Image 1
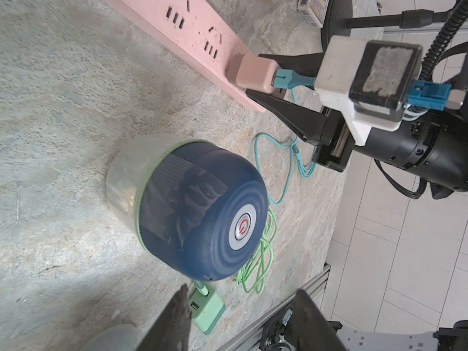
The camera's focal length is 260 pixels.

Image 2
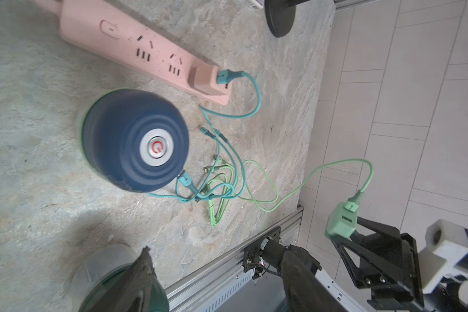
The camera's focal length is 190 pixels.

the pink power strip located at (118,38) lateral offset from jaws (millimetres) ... left: 101
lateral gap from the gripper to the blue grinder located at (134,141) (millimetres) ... left: 62
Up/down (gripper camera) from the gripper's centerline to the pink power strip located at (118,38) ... up
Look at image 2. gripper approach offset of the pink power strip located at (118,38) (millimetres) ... 159
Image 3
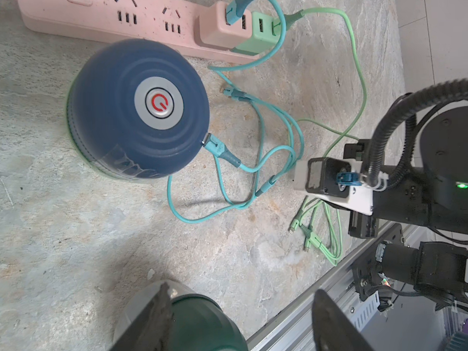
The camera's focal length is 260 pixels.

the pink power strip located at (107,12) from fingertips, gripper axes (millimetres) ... left: 112; up: 87; forward: 178
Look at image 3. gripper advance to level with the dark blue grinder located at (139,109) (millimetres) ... 76
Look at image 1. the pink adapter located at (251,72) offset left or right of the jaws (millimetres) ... right: 9
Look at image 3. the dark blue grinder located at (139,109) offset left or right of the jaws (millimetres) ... left: 57
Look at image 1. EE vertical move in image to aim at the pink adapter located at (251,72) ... up
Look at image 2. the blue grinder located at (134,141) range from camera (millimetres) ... 141
